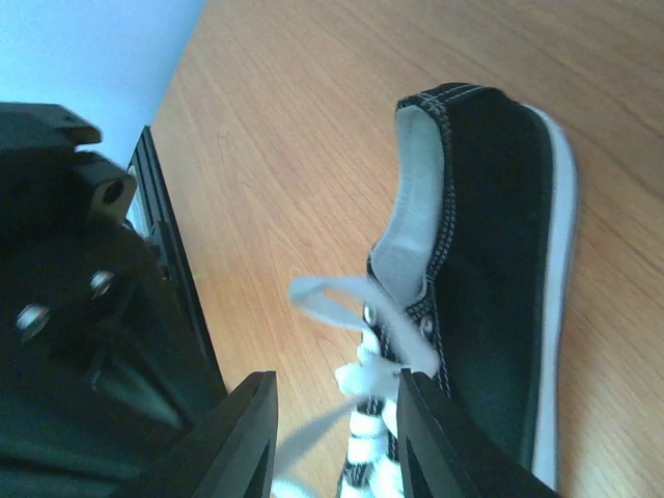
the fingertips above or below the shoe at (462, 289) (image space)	Below
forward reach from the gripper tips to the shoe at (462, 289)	0.07 metres
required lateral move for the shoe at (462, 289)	Right
